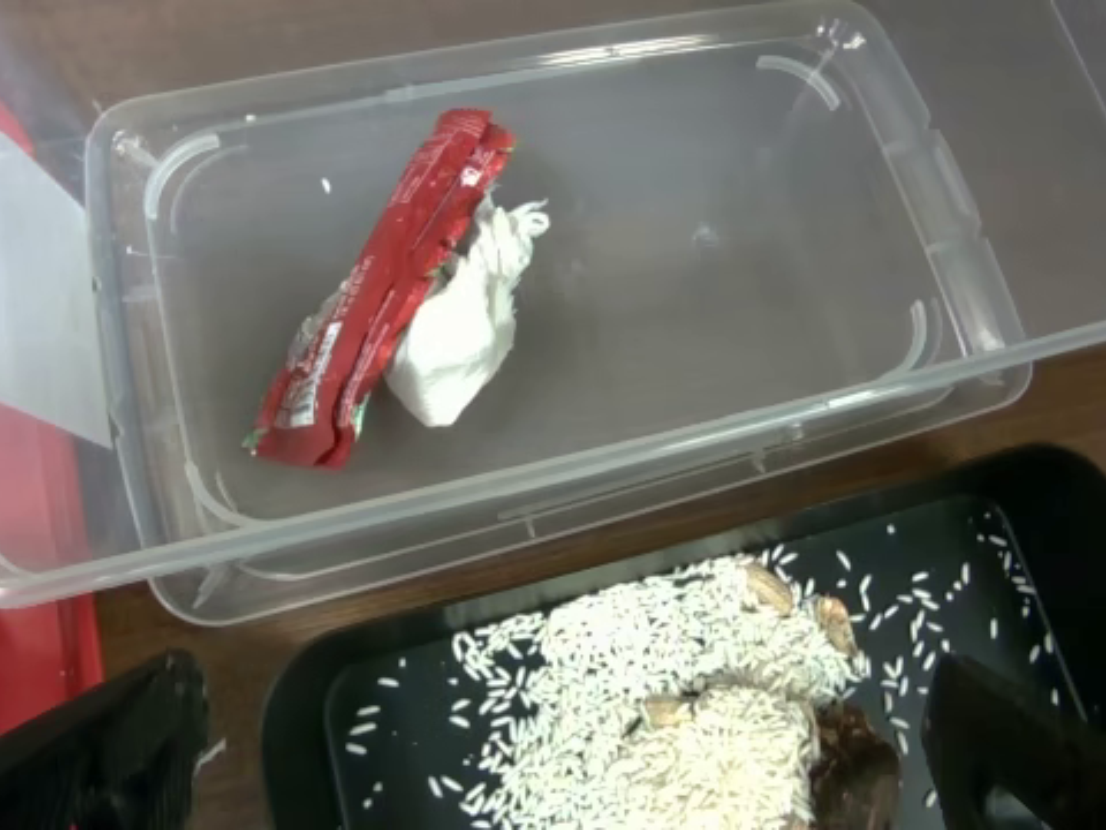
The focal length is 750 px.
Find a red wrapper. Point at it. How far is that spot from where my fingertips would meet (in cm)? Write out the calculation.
Where the fingertips would meet: at (563, 687), depth ≈ 9.5 cm
Red wrapper: at (344, 346), depth ≈ 21.3 cm
Ahead = object depth − fingertip depth = 21.3 − 9.5 = 11.8 cm
Right of the fingertips ≈ -6.3 cm
Down from the fingertips ≈ -5.3 cm
Straight-line distance = √(ahead² + right² + down²) = √(11.8² + (-6.3)² + (-5.3)²) = 14.4 cm
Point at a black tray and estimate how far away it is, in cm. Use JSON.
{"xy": [1024, 508], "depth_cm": 26.2}
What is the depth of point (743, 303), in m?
0.280
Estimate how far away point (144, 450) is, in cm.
23.3
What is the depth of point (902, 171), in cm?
30.0
